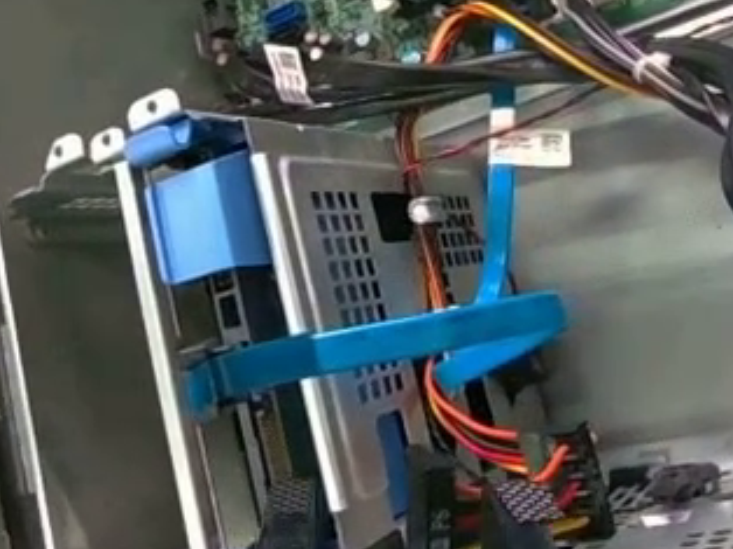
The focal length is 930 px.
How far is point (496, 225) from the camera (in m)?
0.284
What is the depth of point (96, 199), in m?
0.290
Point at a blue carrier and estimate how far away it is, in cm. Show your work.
Position in the image: (215, 269)
Opposite edges: (200, 165), (216, 274)
Apparent size = sqrt((216 - 200)^2 + (274 - 165)^2) = 110 px
True size: about 2.7 cm
Distance from the camera = focal length * true size / apparent size = 930 * 2.7 / 110 = 22.8 cm
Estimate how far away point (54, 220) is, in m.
0.294
